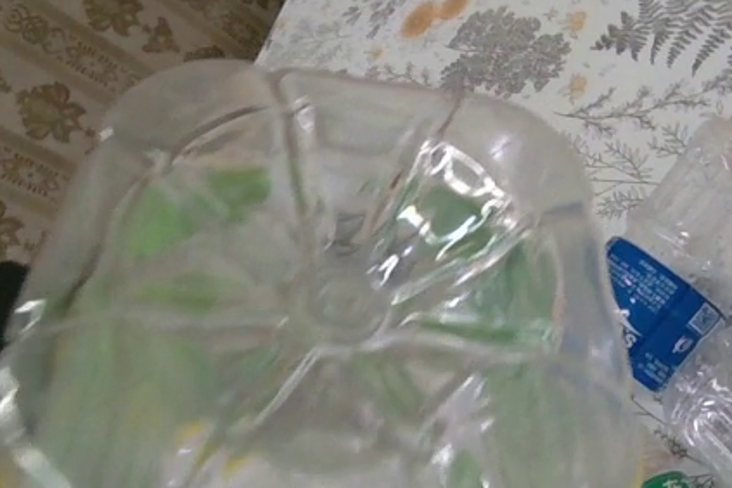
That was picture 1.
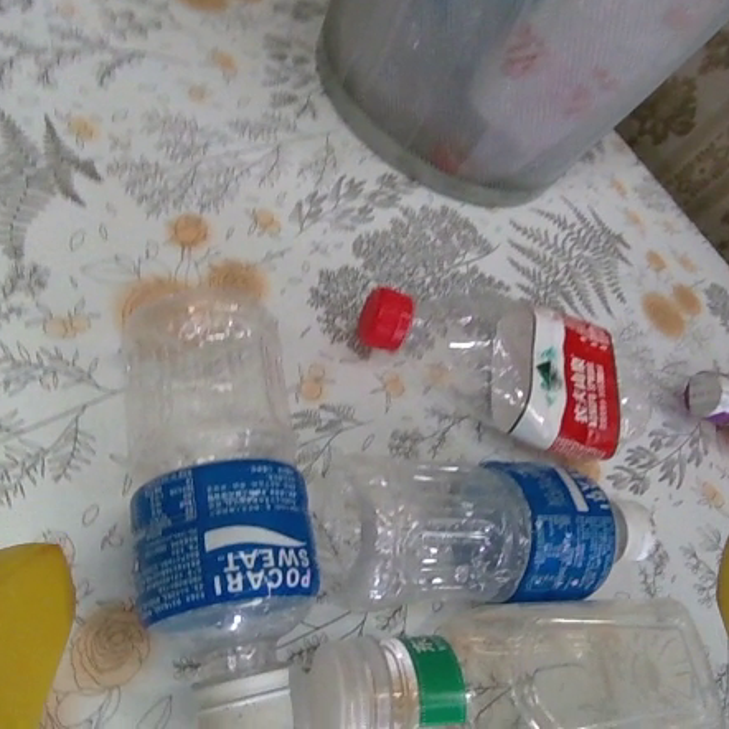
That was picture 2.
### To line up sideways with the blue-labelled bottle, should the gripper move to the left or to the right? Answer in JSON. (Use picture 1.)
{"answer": "right"}

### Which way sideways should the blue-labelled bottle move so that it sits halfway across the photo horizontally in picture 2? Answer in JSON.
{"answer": "right"}

